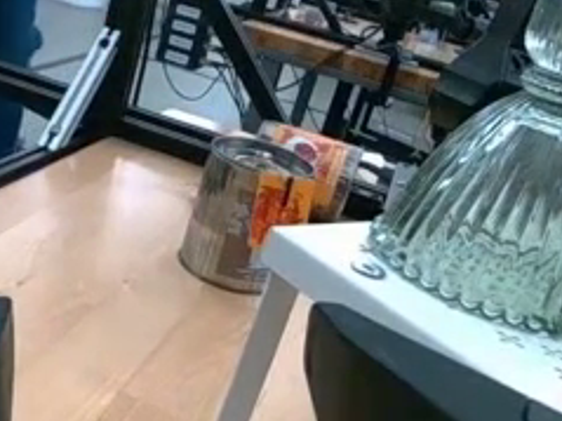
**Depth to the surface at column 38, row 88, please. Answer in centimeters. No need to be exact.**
81 centimeters

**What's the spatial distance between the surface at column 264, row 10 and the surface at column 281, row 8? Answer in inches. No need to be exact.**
4 inches

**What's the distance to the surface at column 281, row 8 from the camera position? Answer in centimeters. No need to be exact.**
235 centimeters

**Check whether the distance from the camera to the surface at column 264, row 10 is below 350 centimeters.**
yes

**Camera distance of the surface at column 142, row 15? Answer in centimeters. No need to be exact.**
77 centimeters

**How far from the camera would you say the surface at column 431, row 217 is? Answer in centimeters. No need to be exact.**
23 centimeters

